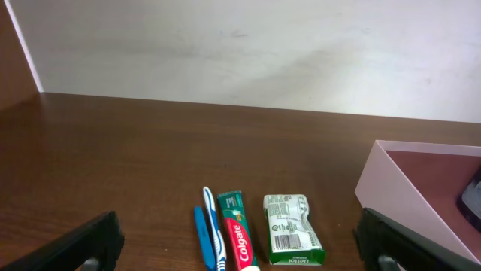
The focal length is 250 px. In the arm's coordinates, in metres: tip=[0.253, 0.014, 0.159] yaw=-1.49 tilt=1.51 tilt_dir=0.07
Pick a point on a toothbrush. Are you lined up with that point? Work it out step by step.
Toothbrush: at (219, 245)
Spot straight below the gripper: below the picture
Offset right in the picture ~ -0.013 m
Offset up in the picture ~ 0.104 m
Picture right, in the arm's axes = (cos(yaw), sin(yaw)) = (cos(-1.49), sin(-1.49)) = (0.081, -0.997)
Picture up, in the arm's axes = (-sin(yaw), cos(yaw)) = (0.997, 0.081)
Move = offset right * picture right + offset up * picture up = -0.013 * (0.081, -0.997) + 0.104 * (0.997, 0.081) = (0.103, 0.021) m
Target = tip + move = (0.253, 0.014) + (0.103, 0.021) = (0.356, 0.035) m
Length of the move = sqrt(0.103**2 + 0.021**2) = 0.105 m
Lined up (within 0.02 m)? 0.105 >= 0.02, so no
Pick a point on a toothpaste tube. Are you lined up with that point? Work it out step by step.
Toothpaste tube: at (229, 199)
Spot straight below the gripper: below the picture
Offset right in the picture ~ -0.006 m
Offset up in the picture ~ 0.177 m
Picture right, in the arm's axes = (cos(yaw), sin(yaw)) = (cos(-1.49), sin(-1.49)) = (0.081, -0.997)
Picture up, in the arm's axes = (-sin(yaw), cos(yaw)) = (0.997, 0.081)
Move = offset right * picture right + offset up * picture up = -0.006 * (0.081, -0.997) + 0.177 * (0.997, 0.081) = (0.176, 0.020) m
Target = tip + move = (0.253, 0.014) + (0.176, 0.020) = (0.429, 0.034) m
Length of the move = sqrt(0.176**2 + 0.020**2) = 0.177 m
Lined up (within 0.02 m)? 0.177 >= 0.02, so no
